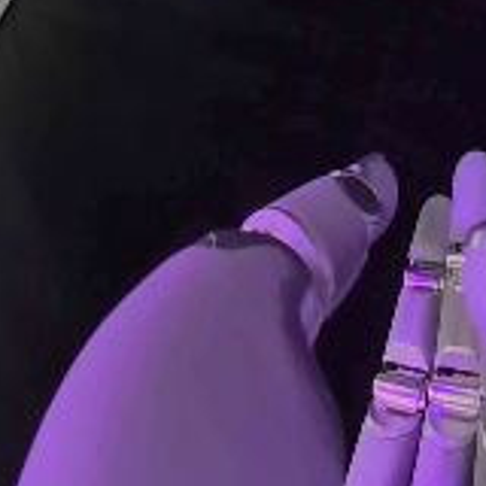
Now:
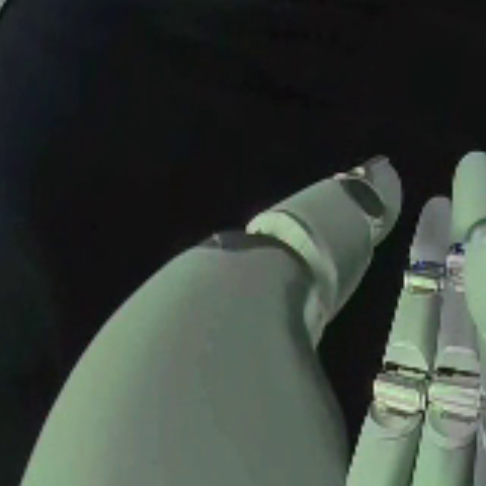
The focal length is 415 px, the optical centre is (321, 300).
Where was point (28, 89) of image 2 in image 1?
[40, 76]
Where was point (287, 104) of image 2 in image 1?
[305, 77]
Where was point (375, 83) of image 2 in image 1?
[394, 52]
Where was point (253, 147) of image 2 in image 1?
[272, 120]
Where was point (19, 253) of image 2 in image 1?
[35, 239]
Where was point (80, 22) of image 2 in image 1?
[91, 7]
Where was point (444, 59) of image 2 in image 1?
[464, 26]
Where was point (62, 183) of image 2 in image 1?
[77, 167]
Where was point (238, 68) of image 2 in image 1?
[254, 43]
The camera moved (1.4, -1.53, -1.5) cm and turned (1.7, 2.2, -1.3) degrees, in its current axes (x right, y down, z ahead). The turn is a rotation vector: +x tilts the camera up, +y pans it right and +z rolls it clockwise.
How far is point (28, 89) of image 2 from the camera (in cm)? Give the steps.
In image 1: (40, 76)
Lens distortion: too large to triangulate
Depth by eye ≈ 91.5 cm
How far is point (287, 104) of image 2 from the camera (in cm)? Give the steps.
In image 1: (305, 77)
Lens distortion: too large to triangulate
Depth by eye ≈ 76.5 cm
